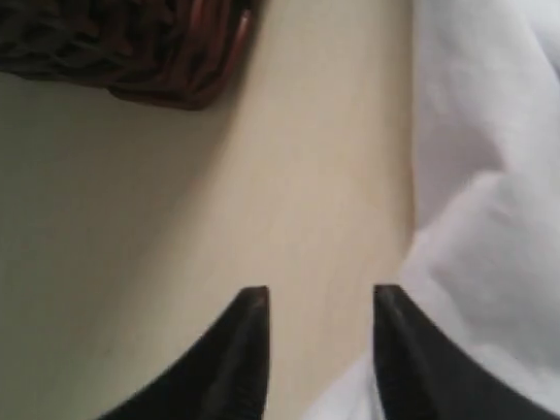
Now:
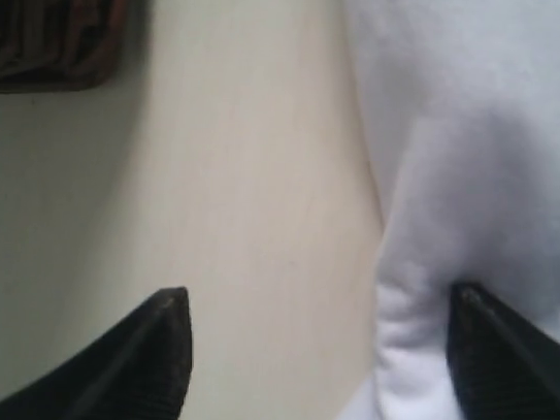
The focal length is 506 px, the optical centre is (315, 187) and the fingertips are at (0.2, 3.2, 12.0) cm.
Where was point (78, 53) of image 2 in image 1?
[199, 86]
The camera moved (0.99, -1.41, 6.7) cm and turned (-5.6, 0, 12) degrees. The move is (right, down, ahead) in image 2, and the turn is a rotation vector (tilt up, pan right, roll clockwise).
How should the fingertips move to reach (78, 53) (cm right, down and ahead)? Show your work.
In image 1: (199, 86)
Lens distortion: small
Corrected for the turn = (199, 86) rotated by (5.6, 0, -12) degrees = (172, 61)
Shift in x = 172 - 78 = 94 px
Pixels from centre = 172 - 315 = -143 px
Depth = (focal length * move right - pixels from centre * move ahead) / shift = (506 * 0.99 - (-143) * 6.7) / 94 = (500.94 - (-958.1)) / 94 = 1459.04 / 94 = 15.5 cm
Right of the camera = (x - centre x) * depth / focal length = (78 - 315) * 15.5 / 506 = -7.3 cm
Down from the camera = (y - centre y) * depth / focal length = (53 - 187) * 15.5 / 506 = -4.1 cm
Offset = (right, down, depth) - fingertips = (-7.3, -4.1, 15.5) - (0.2, 3.2, 12.0) = (-7.5, -7.3, 3.5) cm
Is that point where the fingertips would close? no
